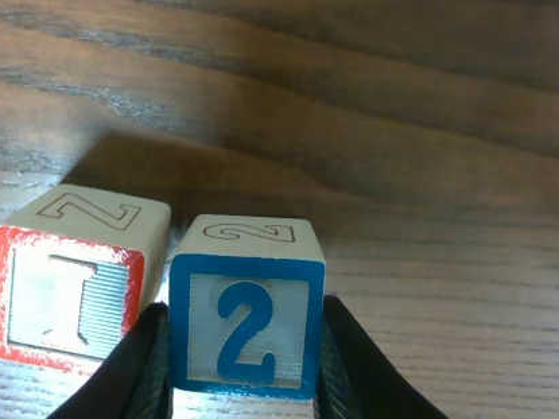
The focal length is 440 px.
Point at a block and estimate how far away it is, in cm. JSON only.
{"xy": [247, 266], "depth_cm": 8.3}
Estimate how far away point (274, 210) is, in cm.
11.3
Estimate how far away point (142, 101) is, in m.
0.11
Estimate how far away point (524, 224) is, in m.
0.11
